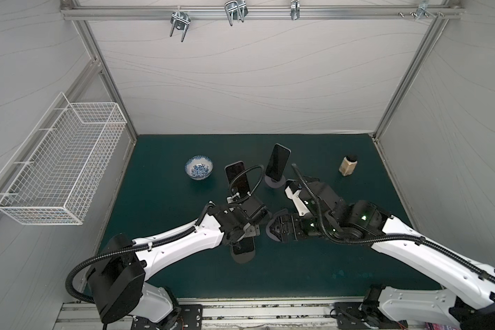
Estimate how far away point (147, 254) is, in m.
0.450
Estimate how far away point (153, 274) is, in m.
0.455
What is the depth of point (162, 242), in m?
0.464
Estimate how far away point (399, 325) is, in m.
0.738
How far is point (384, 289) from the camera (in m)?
0.666
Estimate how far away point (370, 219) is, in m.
0.494
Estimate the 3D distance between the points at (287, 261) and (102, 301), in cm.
58.4
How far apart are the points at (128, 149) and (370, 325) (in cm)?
117.1
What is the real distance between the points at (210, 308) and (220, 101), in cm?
78.7
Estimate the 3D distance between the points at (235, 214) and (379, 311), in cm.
43.3
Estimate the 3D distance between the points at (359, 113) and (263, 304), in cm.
90.1
